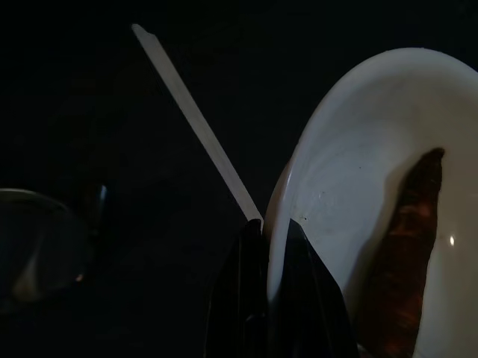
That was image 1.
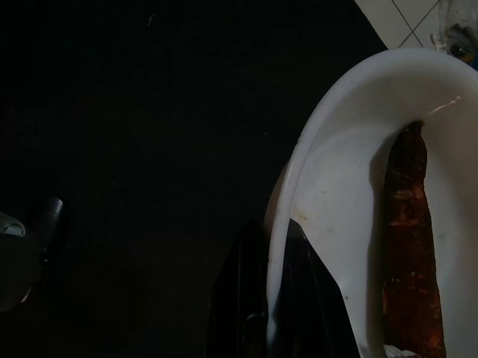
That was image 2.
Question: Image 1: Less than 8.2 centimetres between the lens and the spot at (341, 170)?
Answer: No.

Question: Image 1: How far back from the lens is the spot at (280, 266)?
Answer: 7.3 centimetres.

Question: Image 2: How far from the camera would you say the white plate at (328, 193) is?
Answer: 12.4 centimetres.

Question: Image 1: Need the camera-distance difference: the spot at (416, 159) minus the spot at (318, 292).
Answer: 7.3 centimetres.

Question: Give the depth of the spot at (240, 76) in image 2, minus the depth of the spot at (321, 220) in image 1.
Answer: 54.1 centimetres.

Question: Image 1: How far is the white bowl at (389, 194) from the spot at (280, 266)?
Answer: 9.0 centimetres.

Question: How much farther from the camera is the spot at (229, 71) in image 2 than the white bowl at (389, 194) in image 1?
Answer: 52.3 centimetres.

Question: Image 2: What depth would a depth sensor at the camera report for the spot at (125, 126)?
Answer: 61.7 centimetres.

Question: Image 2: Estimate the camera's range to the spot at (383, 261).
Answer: 13.0 centimetres.

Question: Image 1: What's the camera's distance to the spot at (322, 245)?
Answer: 12.6 centimetres.

